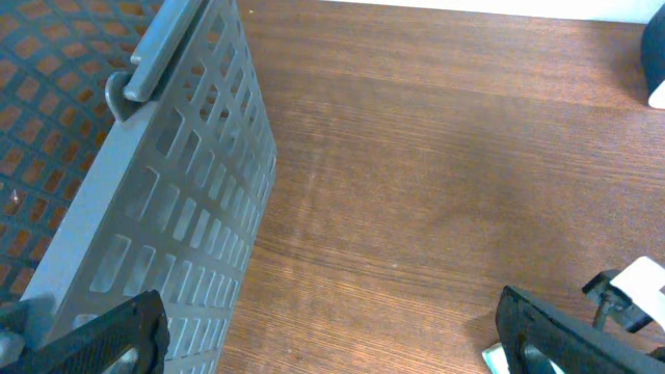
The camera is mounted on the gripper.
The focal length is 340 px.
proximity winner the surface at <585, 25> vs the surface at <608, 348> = surface at <608, 348>
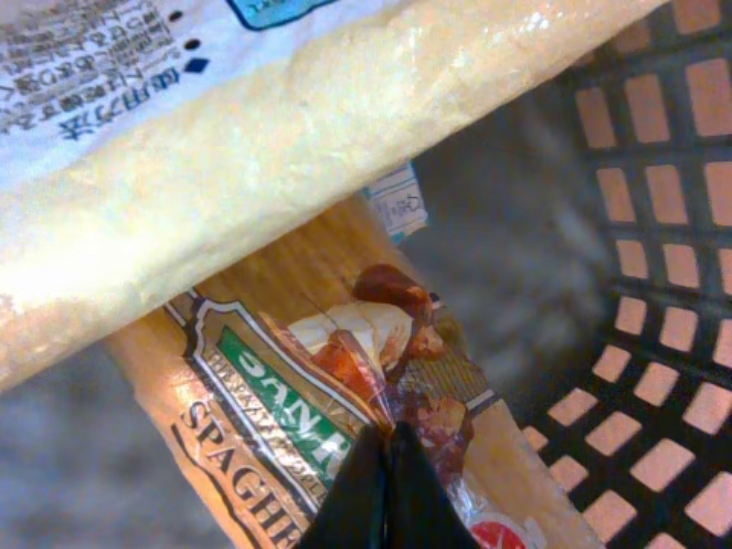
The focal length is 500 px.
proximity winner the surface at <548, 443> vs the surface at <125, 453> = surface at <125, 453>
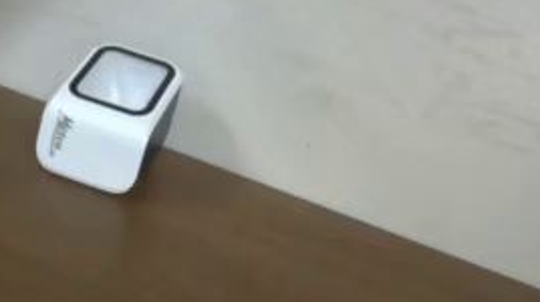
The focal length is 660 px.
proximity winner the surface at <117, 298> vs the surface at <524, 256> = surface at <117, 298>
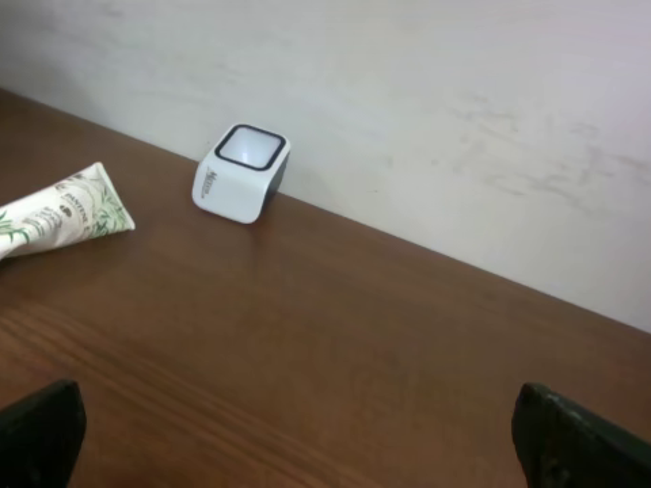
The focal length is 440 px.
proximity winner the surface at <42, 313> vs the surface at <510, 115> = surface at <42, 313>
